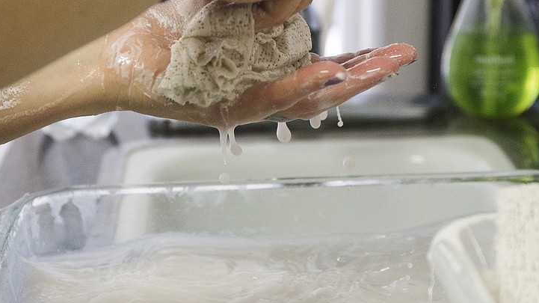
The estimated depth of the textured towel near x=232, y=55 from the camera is 76.3cm.
